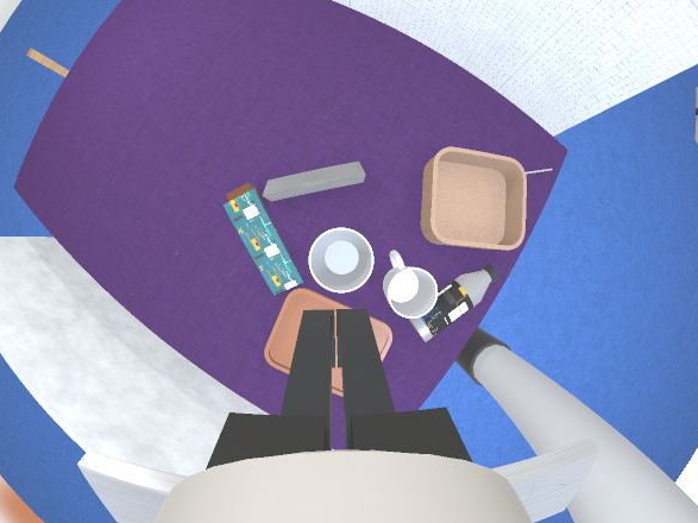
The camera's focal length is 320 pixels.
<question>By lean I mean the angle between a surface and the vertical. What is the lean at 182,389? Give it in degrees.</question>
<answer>0</answer>
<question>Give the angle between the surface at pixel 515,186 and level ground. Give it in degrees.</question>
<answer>90</answer>
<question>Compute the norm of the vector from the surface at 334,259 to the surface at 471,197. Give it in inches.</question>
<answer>10.3</answer>
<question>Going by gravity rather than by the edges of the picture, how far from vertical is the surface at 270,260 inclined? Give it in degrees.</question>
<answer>71</answer>
